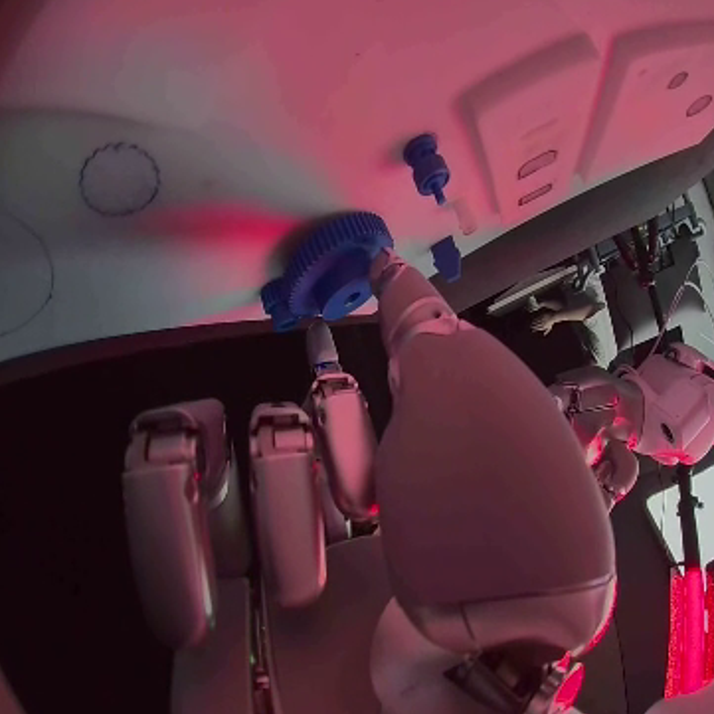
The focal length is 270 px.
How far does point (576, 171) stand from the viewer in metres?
0.12

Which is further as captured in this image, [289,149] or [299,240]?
[299,240]

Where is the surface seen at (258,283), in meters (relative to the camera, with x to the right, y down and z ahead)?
(-0.055, -0.032, 0.142)

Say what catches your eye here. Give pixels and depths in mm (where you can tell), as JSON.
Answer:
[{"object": "board", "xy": [323, 44]}, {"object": "gear", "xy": [331, 269], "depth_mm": 124}]

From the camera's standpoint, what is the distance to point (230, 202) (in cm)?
8.3

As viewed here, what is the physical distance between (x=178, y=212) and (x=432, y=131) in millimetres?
92

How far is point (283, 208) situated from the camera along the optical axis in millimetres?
99

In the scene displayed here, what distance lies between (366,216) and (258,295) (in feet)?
0.25

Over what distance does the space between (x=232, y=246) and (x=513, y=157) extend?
12.8 cm

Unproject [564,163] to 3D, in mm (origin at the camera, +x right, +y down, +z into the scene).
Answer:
(113, -92, 107)

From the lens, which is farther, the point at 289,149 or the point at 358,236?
the point at 358,236

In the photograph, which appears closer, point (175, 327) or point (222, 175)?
point (222, 175)

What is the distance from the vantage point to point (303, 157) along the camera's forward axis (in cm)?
8.0

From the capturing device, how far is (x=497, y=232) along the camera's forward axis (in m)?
0.20

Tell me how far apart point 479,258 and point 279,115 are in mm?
249

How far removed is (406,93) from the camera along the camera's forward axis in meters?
0.07

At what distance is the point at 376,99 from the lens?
6.7 centimetres

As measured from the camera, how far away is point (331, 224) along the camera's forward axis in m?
0.12
